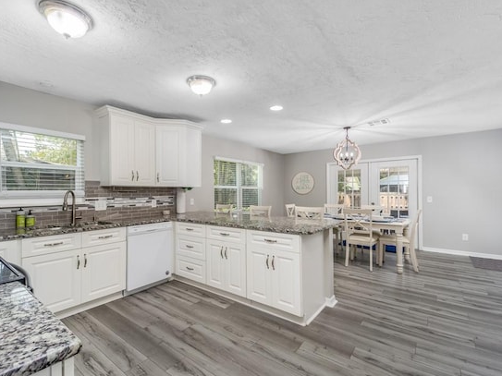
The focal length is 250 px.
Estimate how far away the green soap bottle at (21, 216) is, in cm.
256.4
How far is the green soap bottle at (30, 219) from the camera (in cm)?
261.1
